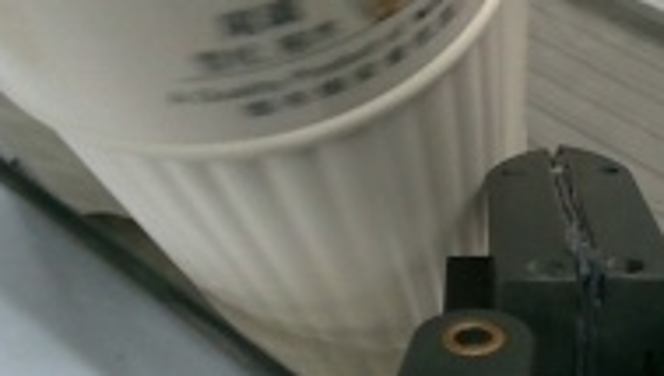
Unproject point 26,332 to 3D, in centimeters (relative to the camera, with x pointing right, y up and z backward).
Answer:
(-7.0, -3.4, -19.9)

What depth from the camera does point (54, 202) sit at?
0.694ft

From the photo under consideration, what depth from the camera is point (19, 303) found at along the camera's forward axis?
0.203 meters

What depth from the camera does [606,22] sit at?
8.25 inches

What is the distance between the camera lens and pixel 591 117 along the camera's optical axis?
0.195 m

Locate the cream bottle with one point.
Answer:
[272, 12]

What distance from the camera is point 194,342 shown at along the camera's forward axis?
0.189m

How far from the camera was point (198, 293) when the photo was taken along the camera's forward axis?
19.5 cm

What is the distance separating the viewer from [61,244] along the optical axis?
20.9cm

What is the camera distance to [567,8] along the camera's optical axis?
21.4cm
